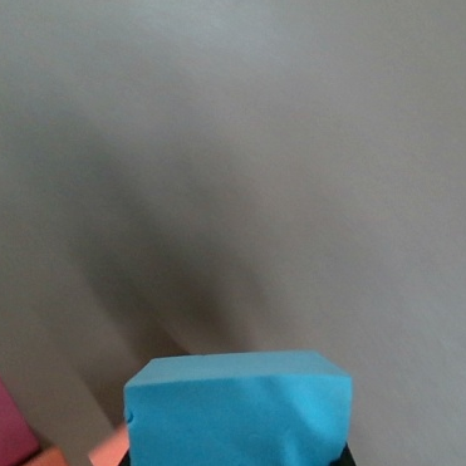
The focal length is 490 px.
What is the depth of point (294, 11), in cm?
29.0
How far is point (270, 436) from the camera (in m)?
0.129
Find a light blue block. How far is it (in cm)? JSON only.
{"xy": [238, 433], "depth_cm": 12.9}
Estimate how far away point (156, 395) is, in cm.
12.7
